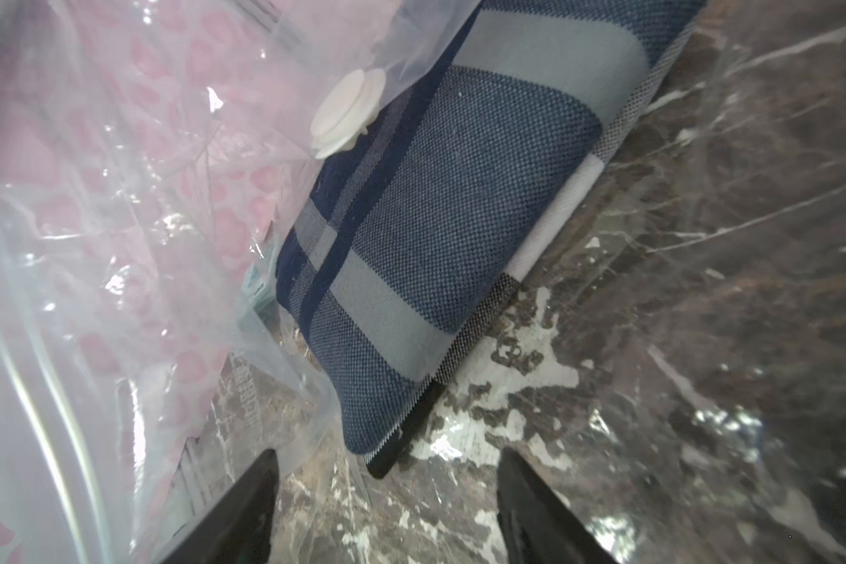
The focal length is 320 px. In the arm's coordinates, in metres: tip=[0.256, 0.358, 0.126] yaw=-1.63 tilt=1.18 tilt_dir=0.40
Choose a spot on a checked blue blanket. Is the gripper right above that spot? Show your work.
Checked blue blanket: at (425, 207)
Spot straight below the gripper: (549, 474)
Offset right in the picture: about -0.005 m
Offset up in the picture: about 0.120 m
Picture right, in the arm's axes = (cos(yaw), sin(yaw)) = (cos(-1.63), sin(-1.63)) = (-0.059, -0.998)
Picture up, in the arm's axes = (-sin(yaw), cos(yaw)) = (0.998, -0.059)
Move = offset right * picture right + offset up * picture up = -0.005 * (-0.059, -0.998) + 0.120 * (0.998, -0.059) = (0.120, -0.002) m
Goal = tip + move = (0.256, 0.358) + (0.120, -0.002) = (0.376, 0.356) m
Length of the move = sqrt(0.120^2 + (-0.002)^2) = 0.120 m
Lined up (within 0.02 m)? 0.120 >= 0.02, so no
